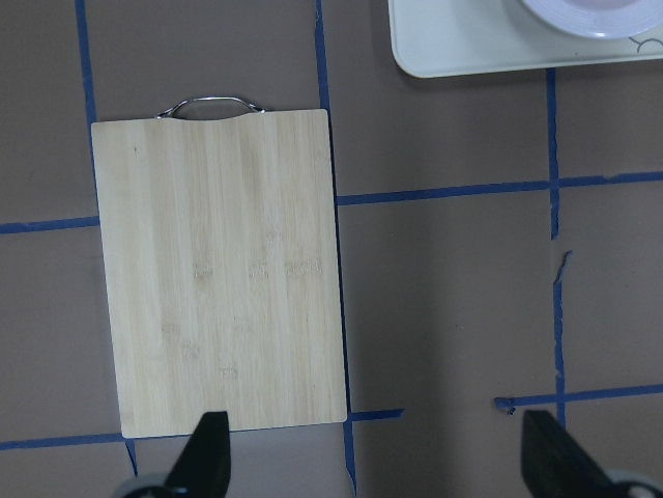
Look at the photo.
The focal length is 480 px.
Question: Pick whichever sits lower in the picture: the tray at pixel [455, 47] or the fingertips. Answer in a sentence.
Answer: In the picture, the fingertips appear lower than the tray at pixel [455, 47].

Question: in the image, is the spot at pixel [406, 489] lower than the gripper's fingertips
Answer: Yes.

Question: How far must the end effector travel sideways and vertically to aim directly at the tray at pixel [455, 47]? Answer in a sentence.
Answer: Shift 4.4 inches right and 9.1 inches up.

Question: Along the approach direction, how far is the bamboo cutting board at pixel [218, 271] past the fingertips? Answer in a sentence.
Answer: That'd be 13.6 inches.

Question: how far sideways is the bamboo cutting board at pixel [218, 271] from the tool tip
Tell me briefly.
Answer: Maybe 5.3 inches left.

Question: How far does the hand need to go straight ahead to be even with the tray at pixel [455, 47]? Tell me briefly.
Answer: 14.2 inches in the pointing direction.

